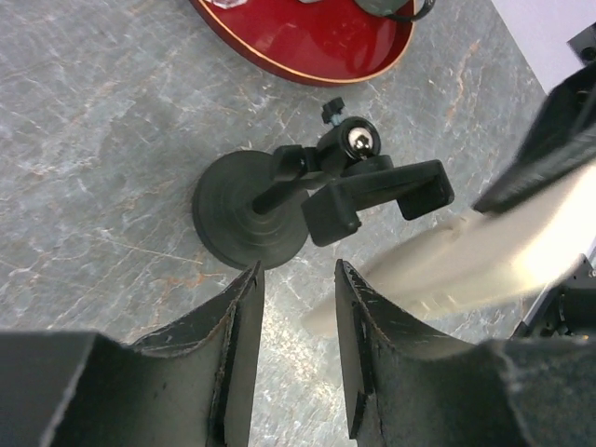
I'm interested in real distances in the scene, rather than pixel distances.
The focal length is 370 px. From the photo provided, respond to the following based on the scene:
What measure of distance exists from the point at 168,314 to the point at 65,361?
0.931ft

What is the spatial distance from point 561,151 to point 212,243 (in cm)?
25.3

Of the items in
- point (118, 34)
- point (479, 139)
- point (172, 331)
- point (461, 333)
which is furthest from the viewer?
point (479, 139)

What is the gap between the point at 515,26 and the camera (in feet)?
1.945

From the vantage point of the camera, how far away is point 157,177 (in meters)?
0.311

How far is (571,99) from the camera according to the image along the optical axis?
15.3 cm

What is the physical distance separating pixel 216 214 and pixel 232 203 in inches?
0.68

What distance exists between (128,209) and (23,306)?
0.099m

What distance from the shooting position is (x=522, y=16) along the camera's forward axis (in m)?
0.588

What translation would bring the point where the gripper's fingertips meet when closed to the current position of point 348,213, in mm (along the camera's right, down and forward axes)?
(21, -23, 8)

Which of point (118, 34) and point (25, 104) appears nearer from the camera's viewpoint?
point (25, 104)

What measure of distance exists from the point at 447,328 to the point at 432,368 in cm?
41.6

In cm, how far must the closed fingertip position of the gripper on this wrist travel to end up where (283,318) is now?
20.0

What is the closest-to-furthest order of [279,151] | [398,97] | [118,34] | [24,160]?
[279,151] < [24,160] < [118,34] < [398,97]

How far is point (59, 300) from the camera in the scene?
0.266 m

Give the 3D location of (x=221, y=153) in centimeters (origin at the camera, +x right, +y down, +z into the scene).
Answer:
(-7.7, -6.7, 34.0)

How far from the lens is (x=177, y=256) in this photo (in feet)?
1.006

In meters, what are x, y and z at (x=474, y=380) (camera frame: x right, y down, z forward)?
(0.017, 0.015, 0.035)

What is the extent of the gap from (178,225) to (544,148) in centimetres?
26.6

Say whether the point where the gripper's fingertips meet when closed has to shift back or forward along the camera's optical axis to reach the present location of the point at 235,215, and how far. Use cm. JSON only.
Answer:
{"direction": "forward", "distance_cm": 17.0}

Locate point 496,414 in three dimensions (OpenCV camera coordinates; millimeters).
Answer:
(17, 17, 31)

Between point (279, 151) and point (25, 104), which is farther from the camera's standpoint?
point (25, 104)

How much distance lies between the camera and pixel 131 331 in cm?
28.2

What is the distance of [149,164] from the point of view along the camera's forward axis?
31.0 cm

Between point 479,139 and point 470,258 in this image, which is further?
point 479,139

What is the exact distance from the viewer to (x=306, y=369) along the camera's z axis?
1.107 feet

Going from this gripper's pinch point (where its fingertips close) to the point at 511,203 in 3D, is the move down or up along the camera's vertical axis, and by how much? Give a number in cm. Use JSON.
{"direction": "up", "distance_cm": 2.6}
